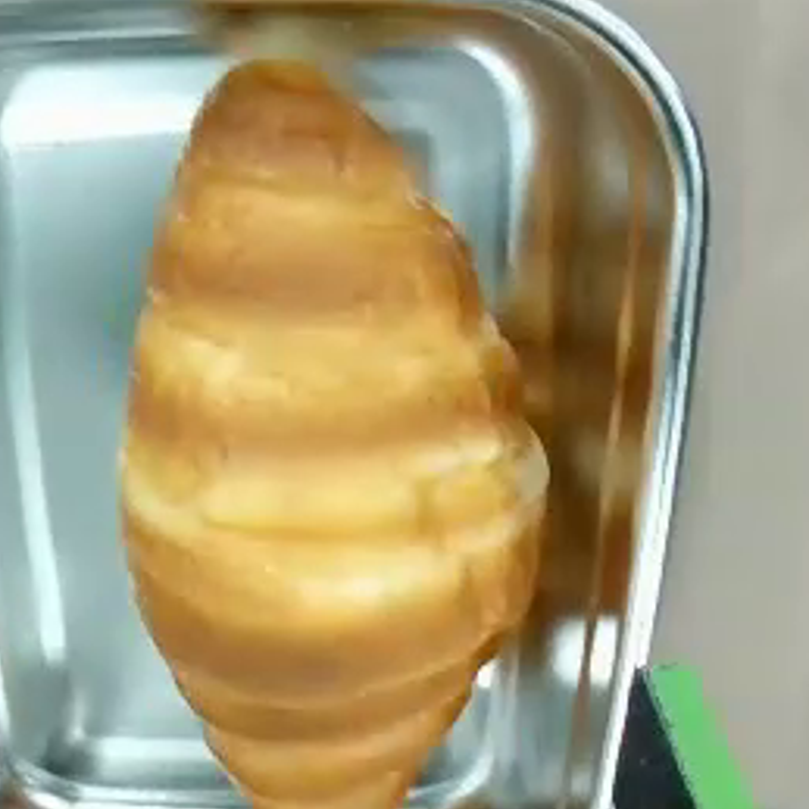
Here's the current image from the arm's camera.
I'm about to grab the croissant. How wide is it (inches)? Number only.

2.5

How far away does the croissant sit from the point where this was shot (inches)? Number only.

6.1

